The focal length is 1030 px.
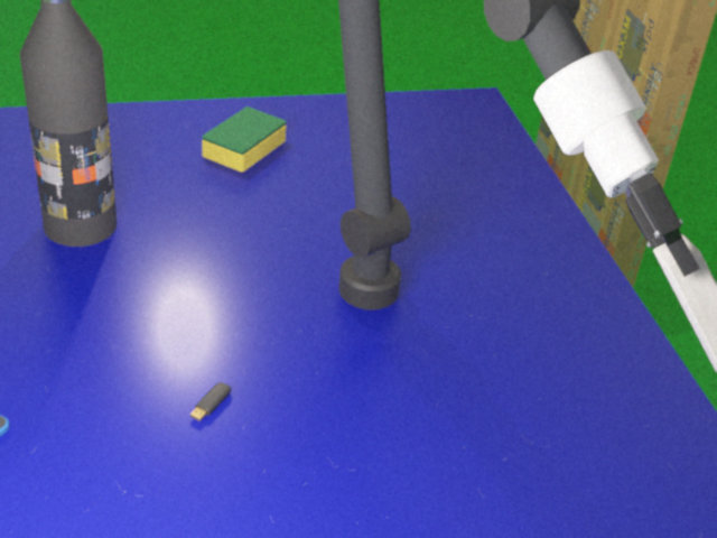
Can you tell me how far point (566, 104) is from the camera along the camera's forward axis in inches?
31.91

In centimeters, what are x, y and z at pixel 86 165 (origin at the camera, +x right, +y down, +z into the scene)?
(-31.0, -11.8, 117.6)

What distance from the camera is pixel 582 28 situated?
226.6cm

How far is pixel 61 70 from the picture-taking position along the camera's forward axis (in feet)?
3.598

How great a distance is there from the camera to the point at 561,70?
82.4 cm

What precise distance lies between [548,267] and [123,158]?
586 millimetres

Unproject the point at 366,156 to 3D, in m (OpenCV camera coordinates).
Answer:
(0.009, -0.119, 1.092)

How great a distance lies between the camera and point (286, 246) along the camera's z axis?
49.95 inches

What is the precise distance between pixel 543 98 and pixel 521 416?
0.375 m

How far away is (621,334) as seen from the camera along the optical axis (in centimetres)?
118.1

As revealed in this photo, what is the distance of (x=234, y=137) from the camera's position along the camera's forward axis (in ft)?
4.594

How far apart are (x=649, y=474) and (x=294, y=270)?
0.467m

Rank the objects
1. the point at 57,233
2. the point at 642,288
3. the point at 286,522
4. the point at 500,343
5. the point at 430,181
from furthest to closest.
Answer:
the point at 642,288 → the point at 430,181 → the point at 57,233 → the point at 500,343 → the point at 286,522

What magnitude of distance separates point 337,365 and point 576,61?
43.7cm

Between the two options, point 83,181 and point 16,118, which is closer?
point 83,181

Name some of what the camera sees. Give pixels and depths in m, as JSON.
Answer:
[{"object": "plug", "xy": [211, 400], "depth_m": 1.036}, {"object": "sponge", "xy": [243, 139], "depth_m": 1.397}]

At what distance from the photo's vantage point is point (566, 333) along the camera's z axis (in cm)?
117.6

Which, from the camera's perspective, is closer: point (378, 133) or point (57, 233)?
point (378, 133)
